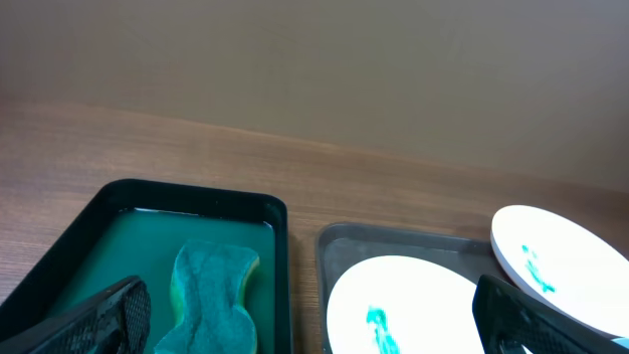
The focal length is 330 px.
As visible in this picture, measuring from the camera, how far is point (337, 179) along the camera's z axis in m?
0.512

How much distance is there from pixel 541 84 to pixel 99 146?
2.434ft

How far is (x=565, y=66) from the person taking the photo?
0.581 metres

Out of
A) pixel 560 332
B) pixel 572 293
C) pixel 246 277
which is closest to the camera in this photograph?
pixel 560 332

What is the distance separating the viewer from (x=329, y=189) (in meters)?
0.482

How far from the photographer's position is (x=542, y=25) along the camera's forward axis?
53.9cm

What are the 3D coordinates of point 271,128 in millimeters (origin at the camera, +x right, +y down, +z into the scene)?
(-79, -89, 600)

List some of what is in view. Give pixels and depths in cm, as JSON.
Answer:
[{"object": "sponge", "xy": [213, 297], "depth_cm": 24.7}]

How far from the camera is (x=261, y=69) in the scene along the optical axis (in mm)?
542

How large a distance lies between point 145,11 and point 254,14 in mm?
163

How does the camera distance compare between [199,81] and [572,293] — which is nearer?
[572,293]

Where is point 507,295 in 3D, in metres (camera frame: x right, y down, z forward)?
(0.048, 0.029, 0.080)

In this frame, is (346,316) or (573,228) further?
(573,228)

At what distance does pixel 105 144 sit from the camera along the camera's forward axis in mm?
461

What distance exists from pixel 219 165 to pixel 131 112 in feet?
0.735

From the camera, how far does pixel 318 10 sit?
0.502 meters

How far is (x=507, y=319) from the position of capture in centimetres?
7.9

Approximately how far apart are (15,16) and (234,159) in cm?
38.0
